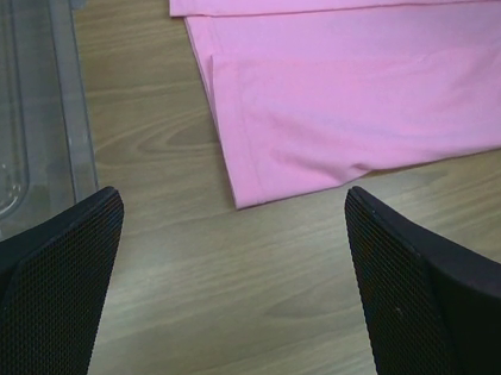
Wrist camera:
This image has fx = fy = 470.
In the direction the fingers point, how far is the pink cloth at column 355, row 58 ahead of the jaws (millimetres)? About 242 mm along the axis.
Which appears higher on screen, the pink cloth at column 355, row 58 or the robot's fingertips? In the image, the pink cloth at column 355, row 58 appears higher than the robot's fingertips.
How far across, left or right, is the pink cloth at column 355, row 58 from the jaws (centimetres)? For the pink cloth at column 355, row 58: 10.2 cm right.
